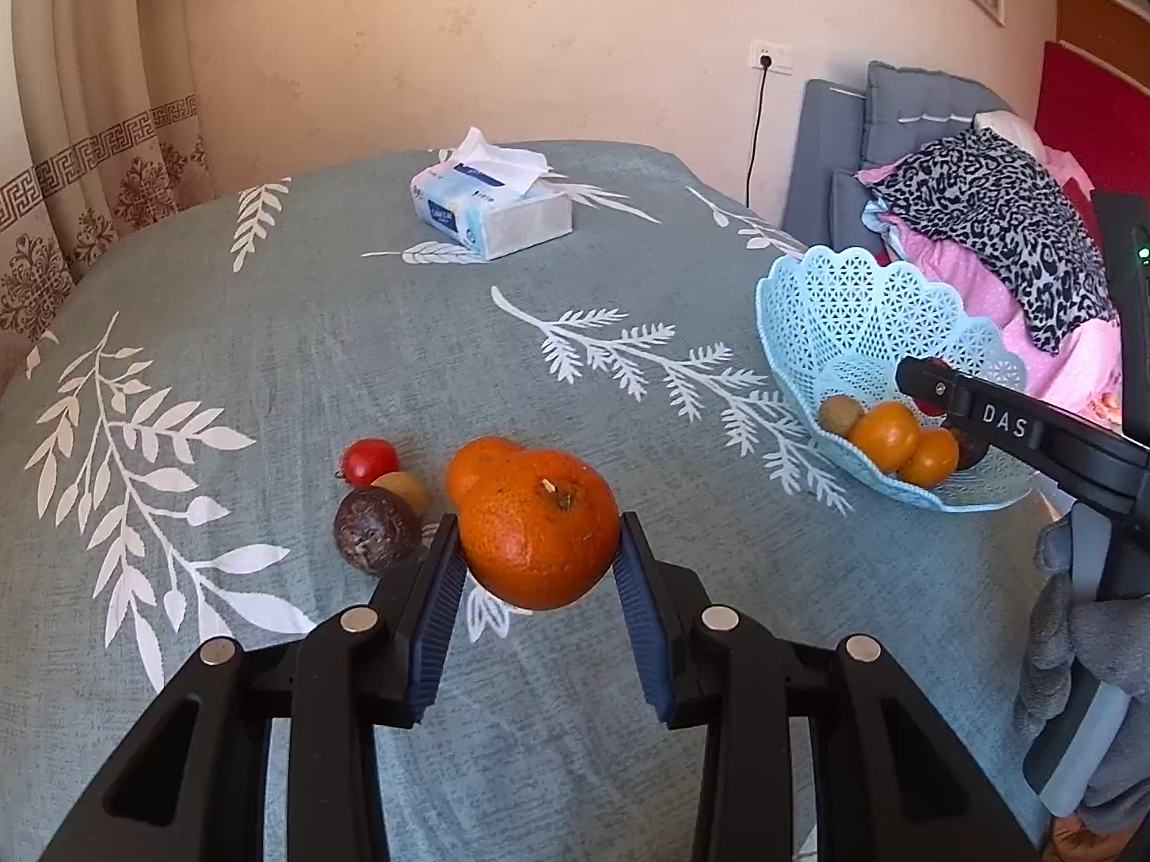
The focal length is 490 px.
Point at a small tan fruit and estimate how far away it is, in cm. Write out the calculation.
Position in the image: (406, 489)
Edge pixels: (384, 474), (427, 504)
Span in the image = √((427 - 384)² + (504 - 474)²) = 52 px
Actual span ≈ 2.3 cm
Depth = focal length · actual span / span in the image = 490 · 2.3 / 52 = 21.7 cm
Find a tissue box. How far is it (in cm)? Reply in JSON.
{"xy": [493, 213], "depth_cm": 35.0}
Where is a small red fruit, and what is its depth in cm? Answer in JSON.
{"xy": [370, 459], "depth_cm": 21.3}
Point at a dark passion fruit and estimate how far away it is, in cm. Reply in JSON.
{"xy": [376, 529], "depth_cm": 17.8}
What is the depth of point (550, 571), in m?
0.10
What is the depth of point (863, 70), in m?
1.12
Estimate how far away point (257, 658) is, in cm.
6.6
